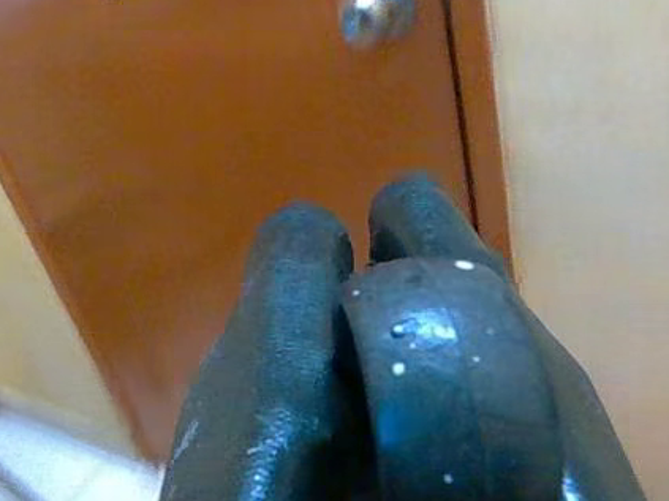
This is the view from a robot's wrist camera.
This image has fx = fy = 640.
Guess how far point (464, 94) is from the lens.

That's 22.2 in.

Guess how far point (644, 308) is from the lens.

That's 23.6 in.

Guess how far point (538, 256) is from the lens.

That's 24.7 in.

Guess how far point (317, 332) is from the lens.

That's 2.6 in.

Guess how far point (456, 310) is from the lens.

That's 2.4 in.

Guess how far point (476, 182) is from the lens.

That's 24.0 in.

